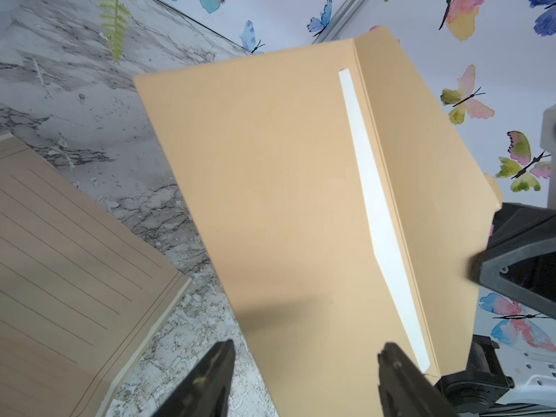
straight-line distance the point at (147, 393) to the point at (44, 350) (inches): 2.9
depth of the point at (162, 365) (inches): 8.4
Distance (the point at (543, 94), the point at (439, 408)) (inches): 27.6
the point at (382, 169) vs the point at (147, 393) nearer camera: point at (382, 169)
camera range gap the point at (43, 16) over the point at (44, 350) (inches): 5.0
farther from viewpoint the point at (543, 94) vs the point at (439, 408): point at (543, 94)
dist the point at (162, 365) to the point at (43, 16) (inches): 14.7
